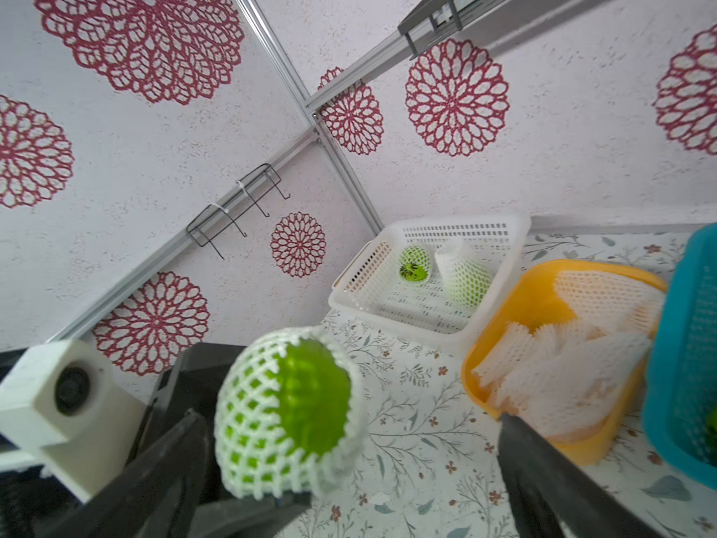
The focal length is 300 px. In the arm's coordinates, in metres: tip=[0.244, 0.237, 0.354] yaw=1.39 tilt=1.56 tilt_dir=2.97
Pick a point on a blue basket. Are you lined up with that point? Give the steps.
Blue basket: at (708, 363)
Where the gripper would land if lowered straight down: below the image
Gap right in the image ≈ 0.217 m
Gap up in the image ≈ 0.155 m
Image right, in the arm's axes = (cos(yaw), sin(yaw)) = (cos(1.39), sin(1.39)) = (0.180, 0.984)
Image up, in the arm's axes = (-sin(yaw), cos(yaw)) = (-0.984, 0.180)
Move = gap right × image right + gap up × image up = 0.217 × (0.180, 0.984) + 0.155 × (-0.984, 0.180) = (-0.113, 0.241) m
Goal = tip + move = (0.244, 0.237) + (-0.113, 0.241) = (0.131, 0.478) m
Length of the move = √((-0.113)² + 0.241²) = 0.266 m
Lined up (within 0.02 m)? 0.266 ≥ 0.02, so no
